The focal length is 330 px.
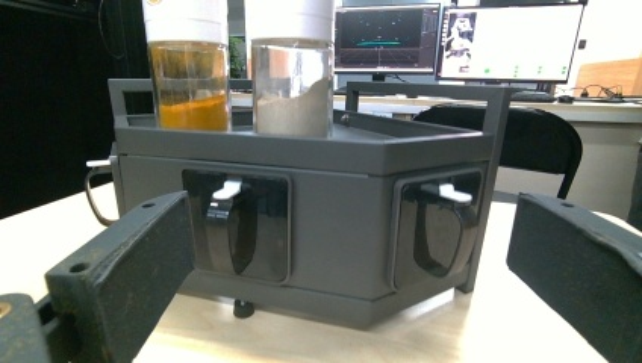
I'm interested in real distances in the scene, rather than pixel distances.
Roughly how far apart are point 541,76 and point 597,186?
0.567 metres

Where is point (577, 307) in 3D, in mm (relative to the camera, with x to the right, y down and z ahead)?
(58, 28, 74)

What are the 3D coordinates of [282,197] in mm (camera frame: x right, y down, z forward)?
(-23, 9, 202)

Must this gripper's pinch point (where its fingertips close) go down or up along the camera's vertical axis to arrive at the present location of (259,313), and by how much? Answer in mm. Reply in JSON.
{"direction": "down", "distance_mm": 87}

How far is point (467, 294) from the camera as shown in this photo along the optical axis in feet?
0.857

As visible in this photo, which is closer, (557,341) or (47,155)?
(557,341)

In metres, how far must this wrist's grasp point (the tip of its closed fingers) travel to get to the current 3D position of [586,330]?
0.069

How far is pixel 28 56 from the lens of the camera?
1.165 metres

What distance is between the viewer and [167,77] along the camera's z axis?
245mm

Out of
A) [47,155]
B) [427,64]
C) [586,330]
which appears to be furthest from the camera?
[427,64]

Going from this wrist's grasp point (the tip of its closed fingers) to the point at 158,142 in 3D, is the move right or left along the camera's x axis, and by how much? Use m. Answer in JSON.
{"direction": "left", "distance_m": 0.119}

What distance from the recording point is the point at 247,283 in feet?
0.756

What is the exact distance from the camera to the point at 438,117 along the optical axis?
94.6 centimetres

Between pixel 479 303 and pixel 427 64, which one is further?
pixel 427 64

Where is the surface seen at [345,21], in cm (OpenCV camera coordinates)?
(14.6, -87.9, 179.0)

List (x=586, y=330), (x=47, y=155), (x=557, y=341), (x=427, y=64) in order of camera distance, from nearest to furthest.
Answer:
(x=586, y=330)
(x=557, y=341)
(x=47, y=155)
(x=427, y=64)

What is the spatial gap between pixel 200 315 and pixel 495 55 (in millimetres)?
1803

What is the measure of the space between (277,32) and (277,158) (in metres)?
0.087

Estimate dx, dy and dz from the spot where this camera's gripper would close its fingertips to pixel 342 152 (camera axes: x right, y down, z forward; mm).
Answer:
(4, -25, 72)

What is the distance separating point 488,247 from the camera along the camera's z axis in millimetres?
341

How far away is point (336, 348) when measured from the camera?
0.662ft

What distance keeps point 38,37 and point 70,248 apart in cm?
128.0

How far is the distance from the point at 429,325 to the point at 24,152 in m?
1.508

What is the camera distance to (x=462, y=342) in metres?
0.211

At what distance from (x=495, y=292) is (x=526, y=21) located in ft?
5.608

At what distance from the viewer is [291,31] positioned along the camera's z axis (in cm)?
21.6

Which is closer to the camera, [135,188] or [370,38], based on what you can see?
[135,188]
